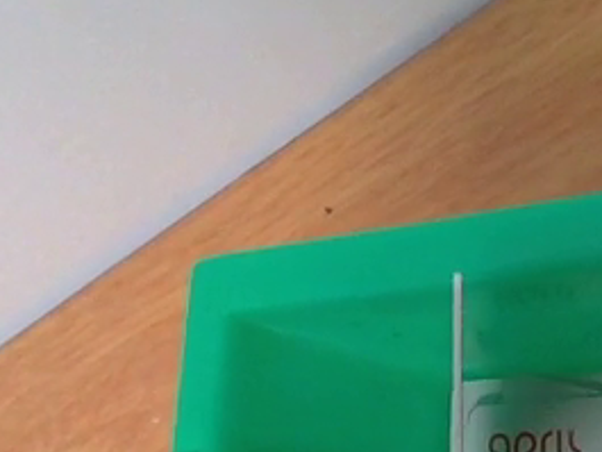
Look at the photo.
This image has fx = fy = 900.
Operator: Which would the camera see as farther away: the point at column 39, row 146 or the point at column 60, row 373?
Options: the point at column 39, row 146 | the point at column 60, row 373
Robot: the point at column 60, row 373
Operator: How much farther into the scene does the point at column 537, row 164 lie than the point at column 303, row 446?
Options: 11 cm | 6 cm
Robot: 6 cm
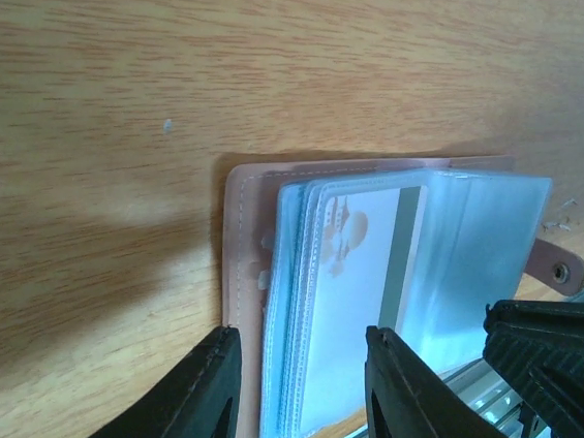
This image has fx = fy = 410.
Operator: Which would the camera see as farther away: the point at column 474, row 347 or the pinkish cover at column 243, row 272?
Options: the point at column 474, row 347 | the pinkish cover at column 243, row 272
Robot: the point at column 474, row 347
